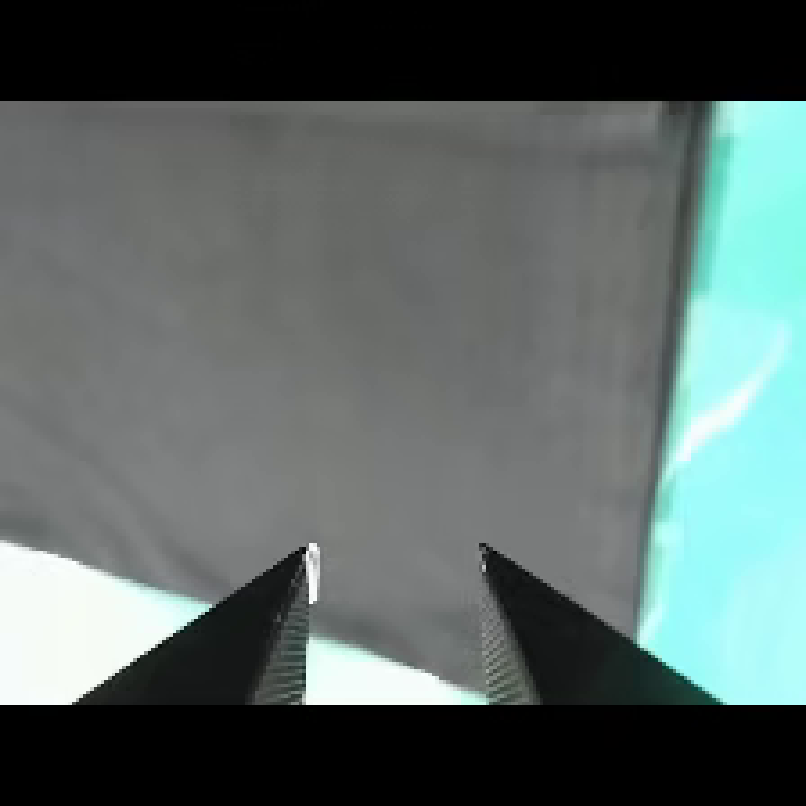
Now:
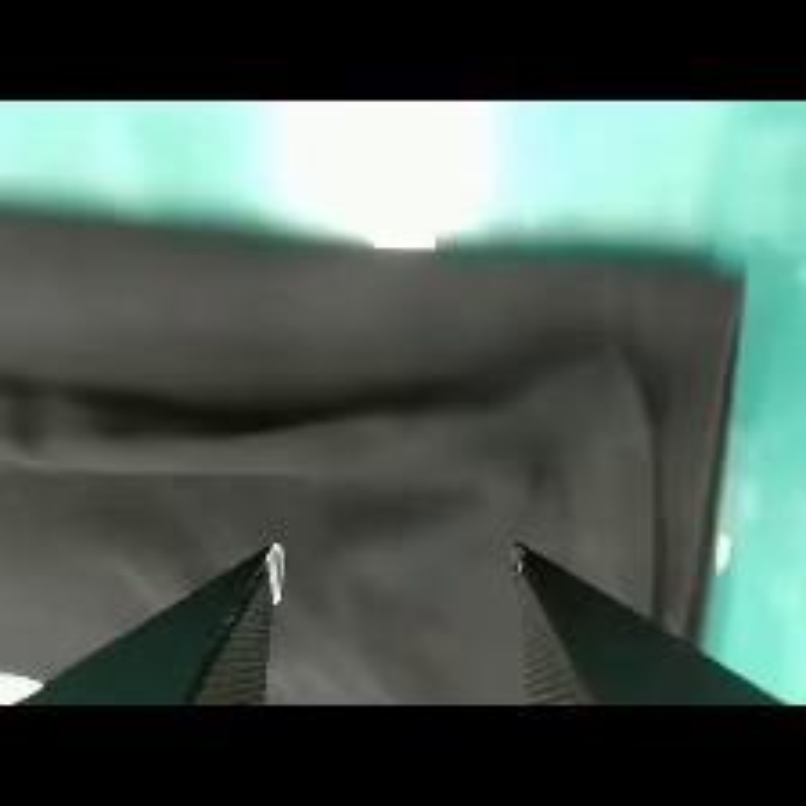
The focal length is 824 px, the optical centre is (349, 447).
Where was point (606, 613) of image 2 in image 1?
on the gripper
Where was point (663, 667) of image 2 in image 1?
on the gripper
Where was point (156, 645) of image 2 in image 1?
on the gripper
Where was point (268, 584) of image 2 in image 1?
on the gripper
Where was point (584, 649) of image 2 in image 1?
on the gripper
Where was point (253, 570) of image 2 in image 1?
on the gripper
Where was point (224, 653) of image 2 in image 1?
on the gripper
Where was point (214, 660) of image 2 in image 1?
on the gripper
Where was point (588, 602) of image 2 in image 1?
on the gripper
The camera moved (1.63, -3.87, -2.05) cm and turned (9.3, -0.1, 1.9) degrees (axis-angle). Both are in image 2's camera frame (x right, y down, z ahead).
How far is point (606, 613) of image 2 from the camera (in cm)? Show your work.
In image 1: it moves with the camera, so can't triangulate
Depth: about 13.1 cm
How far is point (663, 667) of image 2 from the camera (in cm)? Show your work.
In image 1: it moves with the camera, so can't triangulate
Depth: about 11.2 cm
